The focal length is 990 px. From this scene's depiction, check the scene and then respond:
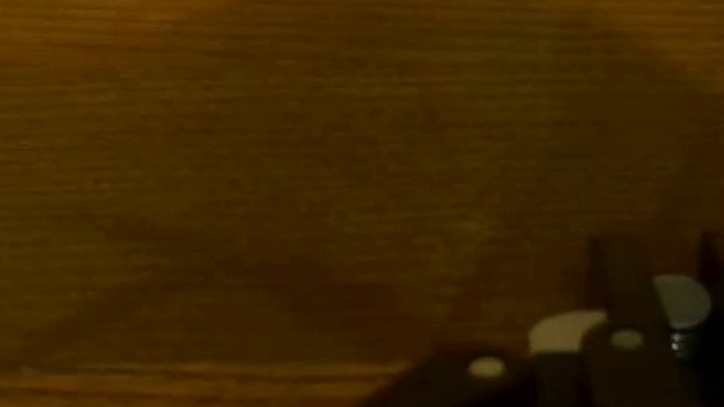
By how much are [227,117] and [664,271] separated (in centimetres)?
11.5

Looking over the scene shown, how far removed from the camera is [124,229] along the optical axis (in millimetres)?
222

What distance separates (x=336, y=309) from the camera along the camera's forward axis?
196 mm

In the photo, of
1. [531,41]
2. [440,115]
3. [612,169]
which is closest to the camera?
[612,169]

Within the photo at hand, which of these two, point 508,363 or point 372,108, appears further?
point 372,108

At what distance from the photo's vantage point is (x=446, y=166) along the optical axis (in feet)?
0.75

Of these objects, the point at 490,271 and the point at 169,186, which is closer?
the point at 490,271

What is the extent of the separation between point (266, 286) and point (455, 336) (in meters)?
0.04

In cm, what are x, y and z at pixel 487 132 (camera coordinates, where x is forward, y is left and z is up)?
(23.8, -3.1, 1.7)

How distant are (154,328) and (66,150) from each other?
2.64 inches

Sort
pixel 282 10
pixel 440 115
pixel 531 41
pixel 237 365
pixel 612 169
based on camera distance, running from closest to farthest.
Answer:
pixel 237 365 < pixel 612 169 < pixel 440 115 < pixel 531 41 < pixel 282 10

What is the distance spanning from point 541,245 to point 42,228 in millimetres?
108

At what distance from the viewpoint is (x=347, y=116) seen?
0.812ft

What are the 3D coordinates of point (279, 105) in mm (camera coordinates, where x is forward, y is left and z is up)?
(253, 20, 25)

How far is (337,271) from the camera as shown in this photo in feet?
0.68

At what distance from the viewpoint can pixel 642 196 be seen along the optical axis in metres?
0.21

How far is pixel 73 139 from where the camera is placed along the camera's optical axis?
0.25 m

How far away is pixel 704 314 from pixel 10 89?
191 mm

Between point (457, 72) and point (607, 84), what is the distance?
0.04 meters

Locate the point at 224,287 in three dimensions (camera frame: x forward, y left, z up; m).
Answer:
(0.205, 0.027, -0.017)

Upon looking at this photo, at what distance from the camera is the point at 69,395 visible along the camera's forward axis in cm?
18.8

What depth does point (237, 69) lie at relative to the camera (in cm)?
26.6

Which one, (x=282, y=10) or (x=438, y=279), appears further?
(x=282, y=10)
